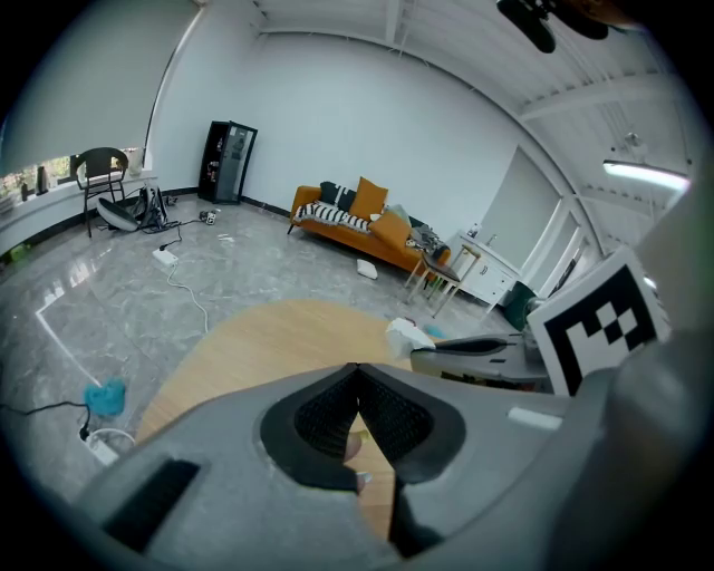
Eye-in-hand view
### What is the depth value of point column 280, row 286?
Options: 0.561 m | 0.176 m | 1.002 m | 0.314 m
1.002 m

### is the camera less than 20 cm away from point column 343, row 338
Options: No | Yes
No

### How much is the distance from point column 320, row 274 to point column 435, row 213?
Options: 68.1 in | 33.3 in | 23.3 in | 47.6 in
68.1 in

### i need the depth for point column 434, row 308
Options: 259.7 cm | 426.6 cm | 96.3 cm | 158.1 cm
158.1 cm

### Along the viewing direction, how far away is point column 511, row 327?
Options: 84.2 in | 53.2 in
84.2 in

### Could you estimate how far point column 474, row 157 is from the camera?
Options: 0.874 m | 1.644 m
1.644 m

